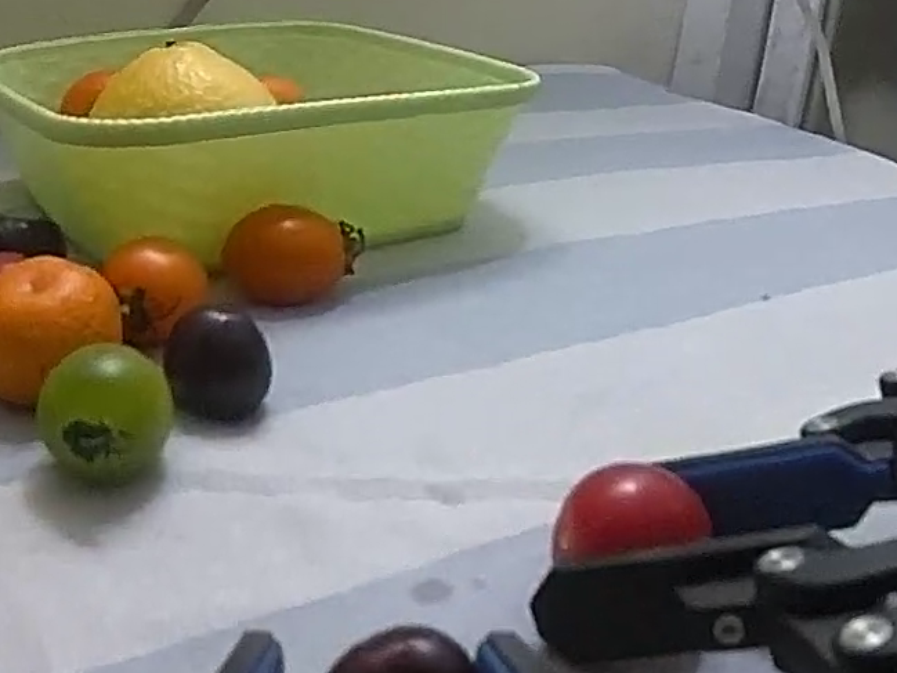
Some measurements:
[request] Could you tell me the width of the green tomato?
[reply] 2.9 centimetres.
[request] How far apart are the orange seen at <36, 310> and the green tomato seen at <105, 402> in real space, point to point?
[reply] 4.1 centimetres.
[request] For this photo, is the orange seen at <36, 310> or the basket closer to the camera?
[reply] The orange.
